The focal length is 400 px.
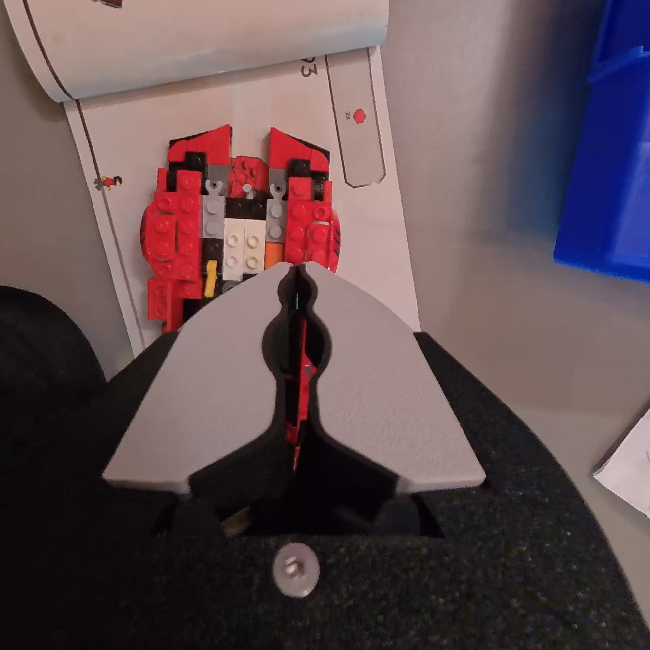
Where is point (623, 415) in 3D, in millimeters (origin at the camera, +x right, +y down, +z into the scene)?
(139, 41, 199)

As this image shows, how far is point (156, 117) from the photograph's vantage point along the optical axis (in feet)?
0.49

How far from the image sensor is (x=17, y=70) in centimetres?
14.3

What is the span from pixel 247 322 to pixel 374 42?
12.1 cm

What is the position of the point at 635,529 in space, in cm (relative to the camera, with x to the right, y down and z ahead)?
(15.2, 9.8, 21.4)

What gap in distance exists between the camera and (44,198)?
15.6 centimetres

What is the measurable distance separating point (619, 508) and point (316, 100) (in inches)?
9.35

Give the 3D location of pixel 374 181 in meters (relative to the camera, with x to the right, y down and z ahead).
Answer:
(0.021, -0.061, 0.163)

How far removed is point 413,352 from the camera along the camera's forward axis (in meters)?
0.09

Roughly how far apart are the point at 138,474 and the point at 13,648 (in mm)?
24

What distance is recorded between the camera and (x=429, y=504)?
0.211 feet

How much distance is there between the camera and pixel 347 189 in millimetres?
163

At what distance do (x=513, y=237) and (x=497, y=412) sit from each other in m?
0.12

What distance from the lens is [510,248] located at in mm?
175

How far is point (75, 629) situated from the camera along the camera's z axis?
1.82 inches

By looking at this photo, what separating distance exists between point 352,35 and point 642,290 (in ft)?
0.54

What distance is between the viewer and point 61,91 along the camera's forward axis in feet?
0.44
